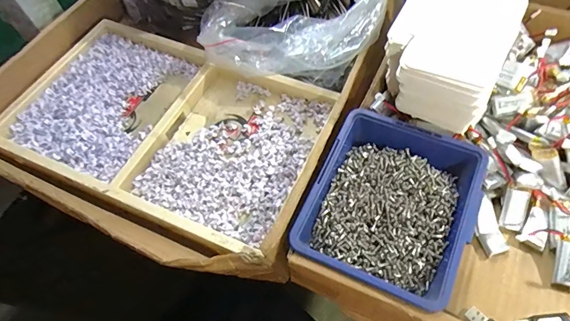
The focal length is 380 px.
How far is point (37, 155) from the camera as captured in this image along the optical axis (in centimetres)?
38.6

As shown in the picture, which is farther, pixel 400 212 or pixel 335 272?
pixel 400 212

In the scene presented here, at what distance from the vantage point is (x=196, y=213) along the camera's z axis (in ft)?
1.144

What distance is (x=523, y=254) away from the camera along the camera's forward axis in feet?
1.044

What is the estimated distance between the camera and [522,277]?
30.9cm

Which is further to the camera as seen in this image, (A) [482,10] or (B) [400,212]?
(A) [482,10]

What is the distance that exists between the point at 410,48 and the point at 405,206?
0.432 ft

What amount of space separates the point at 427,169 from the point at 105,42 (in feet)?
1.339

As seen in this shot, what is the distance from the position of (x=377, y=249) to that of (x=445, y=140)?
11.0 cm

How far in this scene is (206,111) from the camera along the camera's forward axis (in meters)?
0.426

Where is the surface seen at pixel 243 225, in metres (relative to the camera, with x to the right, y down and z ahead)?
(-0.038, 0.060, 0.345)

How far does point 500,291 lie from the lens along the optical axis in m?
0.304

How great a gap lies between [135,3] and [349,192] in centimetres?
38.4

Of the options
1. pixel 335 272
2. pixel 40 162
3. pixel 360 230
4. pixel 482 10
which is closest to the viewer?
pixel 335 272

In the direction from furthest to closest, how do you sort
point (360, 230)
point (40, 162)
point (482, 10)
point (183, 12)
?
point (183, 12), point (40, 162), point (482, 10), point (360, 230)

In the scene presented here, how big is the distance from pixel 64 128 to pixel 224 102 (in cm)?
16.5

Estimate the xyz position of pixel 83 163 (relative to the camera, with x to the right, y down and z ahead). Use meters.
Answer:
(-0.198, 0.003, 0.385)

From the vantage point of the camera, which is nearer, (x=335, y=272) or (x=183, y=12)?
(x=335, y=272)

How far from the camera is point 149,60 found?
45.5 centimetres

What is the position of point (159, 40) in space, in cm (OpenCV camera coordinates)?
(-15.2, -14.6, 47.0)

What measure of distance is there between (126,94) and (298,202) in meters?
0.254

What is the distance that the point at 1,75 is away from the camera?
0.403 m

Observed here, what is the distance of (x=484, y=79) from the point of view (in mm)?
337
